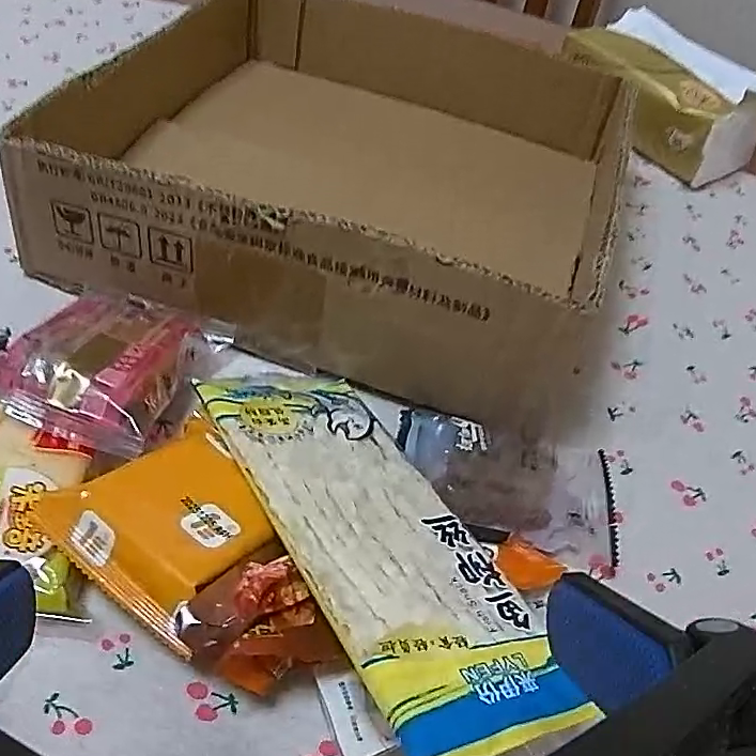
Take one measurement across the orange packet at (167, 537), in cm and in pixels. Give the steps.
Physical span ≈ 6.1 cm
Edge pixels: (99, 587), (246, 480)
Apparent span = √((246 - 99)² + (587 - 480)²) = 182 px
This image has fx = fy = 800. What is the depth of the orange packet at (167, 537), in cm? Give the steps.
Depth = focal length × physical span / apparent span = 800 × 6.1 / 182 = 26.8 cm
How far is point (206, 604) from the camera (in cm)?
23.3
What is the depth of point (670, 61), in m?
0.483
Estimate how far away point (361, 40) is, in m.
0.476
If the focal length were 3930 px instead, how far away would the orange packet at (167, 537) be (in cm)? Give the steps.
Depth = focal length × physical span / apparent span = 3930 × 6.1 / 182 = 131.7 cm
